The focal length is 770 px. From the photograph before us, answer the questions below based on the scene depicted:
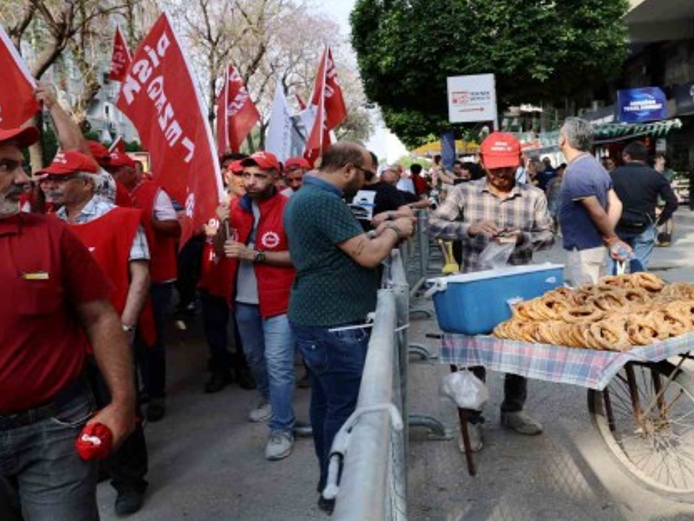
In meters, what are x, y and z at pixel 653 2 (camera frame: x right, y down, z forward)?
(8.18, -6.93, 21.51)

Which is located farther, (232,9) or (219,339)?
(232,9)

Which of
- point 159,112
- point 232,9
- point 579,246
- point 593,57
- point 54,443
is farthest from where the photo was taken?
point 232,9

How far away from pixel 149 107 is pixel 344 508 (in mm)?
4191

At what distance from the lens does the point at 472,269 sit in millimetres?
5059

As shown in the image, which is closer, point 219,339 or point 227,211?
point 227,211

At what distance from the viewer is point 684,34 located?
2442 centimetres

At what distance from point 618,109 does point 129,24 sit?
590 inches

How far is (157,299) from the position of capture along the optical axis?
5667 millimetres

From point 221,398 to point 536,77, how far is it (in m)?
15.7

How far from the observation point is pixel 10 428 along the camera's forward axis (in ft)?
7.43

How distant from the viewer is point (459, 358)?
3886 millimetres

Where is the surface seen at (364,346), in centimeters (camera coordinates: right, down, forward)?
(8, 40, 361)

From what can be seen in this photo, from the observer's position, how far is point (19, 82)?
12.9 feet

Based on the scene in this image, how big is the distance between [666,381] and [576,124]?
2.57 m

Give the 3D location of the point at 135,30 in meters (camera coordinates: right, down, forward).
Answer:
(-6.25, -6.80, 22.45)

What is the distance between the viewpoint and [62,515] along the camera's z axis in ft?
7.62

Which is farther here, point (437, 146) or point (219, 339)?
point (437, 146)

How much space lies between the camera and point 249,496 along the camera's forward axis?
4.12 meters

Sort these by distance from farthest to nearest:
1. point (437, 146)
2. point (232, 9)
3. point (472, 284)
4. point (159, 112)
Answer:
point (437, 146) > point (232, 9) > point (159, 112) > point (472, 284)

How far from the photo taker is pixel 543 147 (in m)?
29.3

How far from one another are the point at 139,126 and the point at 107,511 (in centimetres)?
247

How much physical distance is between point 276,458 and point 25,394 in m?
2.55
